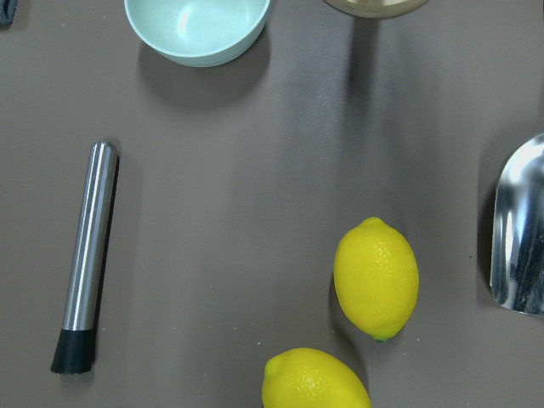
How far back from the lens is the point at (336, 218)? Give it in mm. Approx. 356 mm.
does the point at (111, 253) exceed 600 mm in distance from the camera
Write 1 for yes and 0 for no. 0
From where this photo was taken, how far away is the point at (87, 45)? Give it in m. Approx. 0.413 m.
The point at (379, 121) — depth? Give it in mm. Approx. 368 mm.
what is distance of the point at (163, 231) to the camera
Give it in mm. Approx. 368 mm.
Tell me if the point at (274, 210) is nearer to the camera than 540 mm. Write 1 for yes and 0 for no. 1
